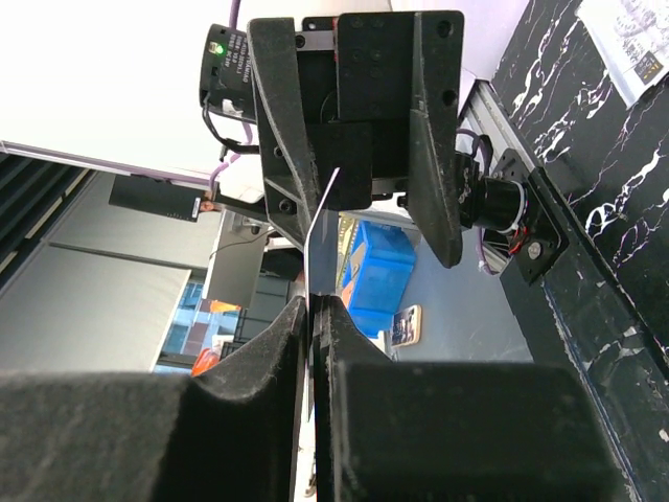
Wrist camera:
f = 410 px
The z-distance from the camera to the spot at (163, 277) is 122.6 inches.
Comparing how far the spot at (177, 199) and the spot at (612, 209) are from the camera, the farther is the spot at (177, 199).
The camera depth at the spot at (528, 100) is 21.1 inches.
The distance of the spot at (528, 100) from the spot at (612, 209) is about 9.3 inches.
The picture puts the spot at (427, 182) at a depth of 7.6 inches.
